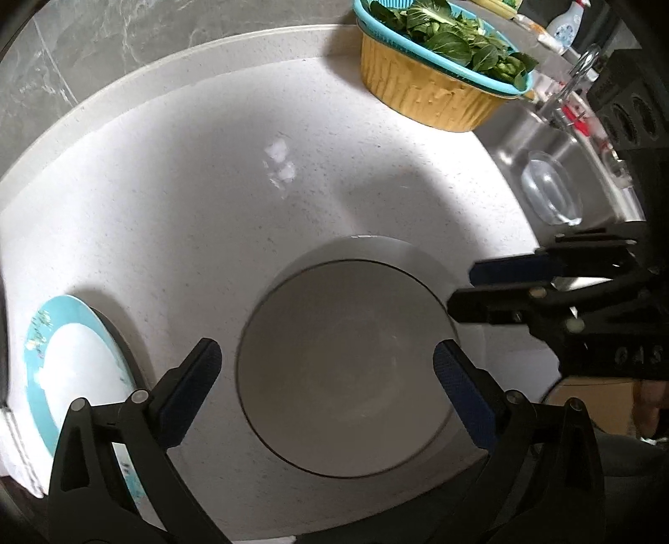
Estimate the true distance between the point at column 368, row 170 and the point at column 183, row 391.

232mm

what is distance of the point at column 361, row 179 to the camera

230mm

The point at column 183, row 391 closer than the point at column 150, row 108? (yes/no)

yes

